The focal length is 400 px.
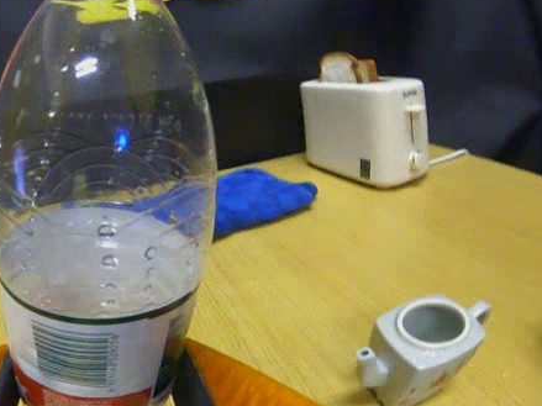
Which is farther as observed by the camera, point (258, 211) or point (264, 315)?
point (258, 211)

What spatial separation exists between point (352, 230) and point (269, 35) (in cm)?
40.7

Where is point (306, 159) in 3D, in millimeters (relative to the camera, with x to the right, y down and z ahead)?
(65, -83, 691)

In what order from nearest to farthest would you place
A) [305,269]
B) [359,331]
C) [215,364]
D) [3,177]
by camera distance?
1. [3,177]
2. [215,364]
3. [359,331]
4. [305,269]

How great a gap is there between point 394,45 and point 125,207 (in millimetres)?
805

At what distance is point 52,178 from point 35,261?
0.023 m

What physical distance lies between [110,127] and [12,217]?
32 mm

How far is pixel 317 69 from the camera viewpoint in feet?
2.238

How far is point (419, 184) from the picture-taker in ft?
1.759

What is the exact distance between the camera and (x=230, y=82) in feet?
2.039

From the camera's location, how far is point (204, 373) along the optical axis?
4.58 inches

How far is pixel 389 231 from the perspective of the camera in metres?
0.412

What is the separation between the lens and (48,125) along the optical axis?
6.7cm

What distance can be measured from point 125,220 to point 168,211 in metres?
0.010

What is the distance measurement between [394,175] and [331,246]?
0.183 metres

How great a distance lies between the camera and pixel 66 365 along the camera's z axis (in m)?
0.086

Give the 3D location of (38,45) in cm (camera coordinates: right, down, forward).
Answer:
(-4.7, -4.0, 6.7)

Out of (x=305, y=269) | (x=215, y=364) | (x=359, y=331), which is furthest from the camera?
(x=305, y=269)

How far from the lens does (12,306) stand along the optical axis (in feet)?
0.264

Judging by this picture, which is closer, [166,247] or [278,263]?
[166,247]

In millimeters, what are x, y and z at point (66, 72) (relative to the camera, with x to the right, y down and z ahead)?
(-39, -31, 68)

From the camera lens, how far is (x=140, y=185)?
0.077 metres

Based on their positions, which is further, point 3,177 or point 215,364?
point 215,364
